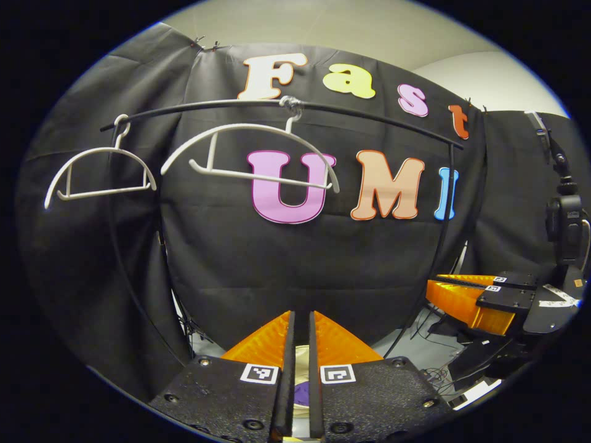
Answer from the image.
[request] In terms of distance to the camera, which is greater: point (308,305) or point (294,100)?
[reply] point (308,305)
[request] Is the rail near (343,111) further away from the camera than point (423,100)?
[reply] no
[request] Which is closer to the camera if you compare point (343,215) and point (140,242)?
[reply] point (140,242)
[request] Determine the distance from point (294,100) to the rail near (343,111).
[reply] ~102 mm
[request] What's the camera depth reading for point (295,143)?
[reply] ~655 mm
